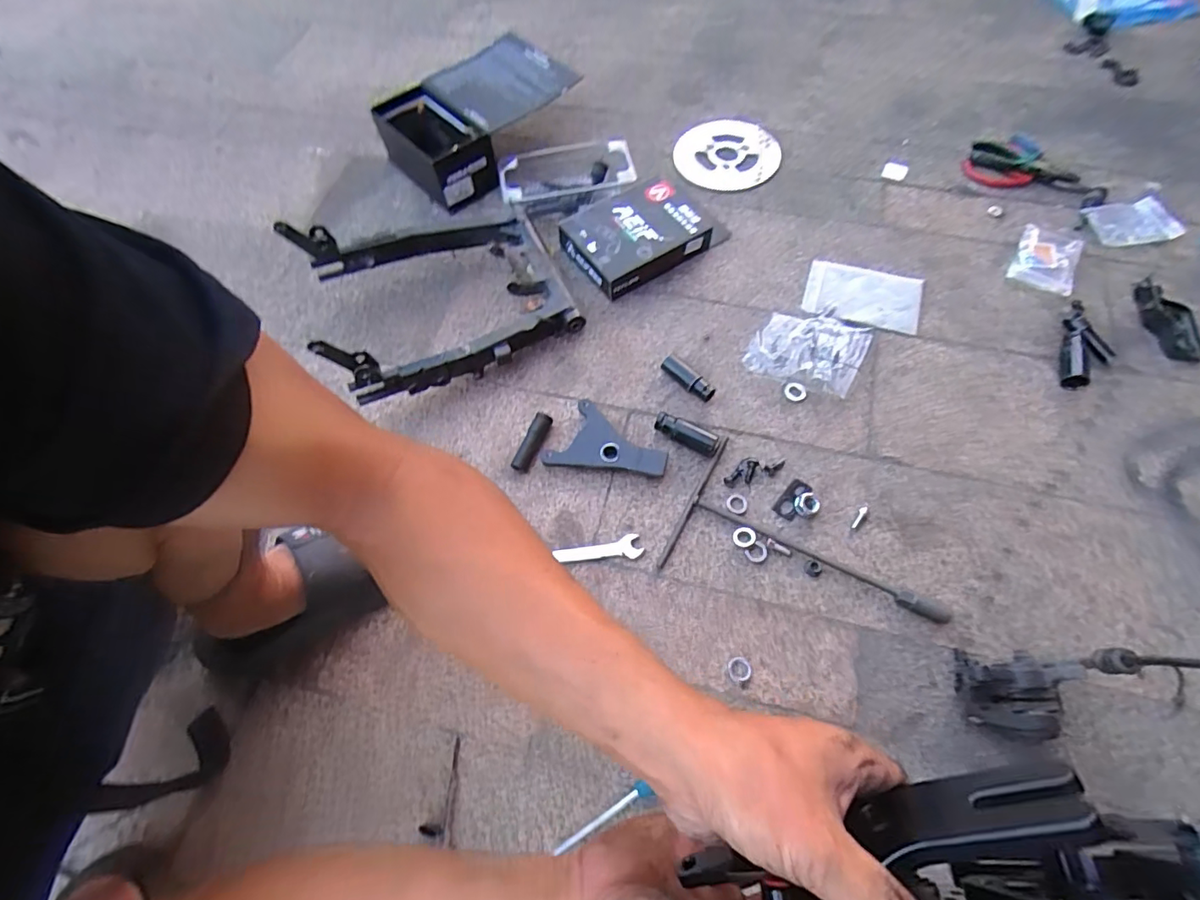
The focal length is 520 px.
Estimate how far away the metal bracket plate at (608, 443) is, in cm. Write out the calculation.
Opposite edges: (541, 452), (665, 466)
Physical size ≈ 14.9 cm
Size in pixels = √((665 - 541)² + (466 - 452)²) = 125 px
Distance from the camera = focal length × physical size / size in pixels = 520 × 14.9 / 125 = 62.0 cm
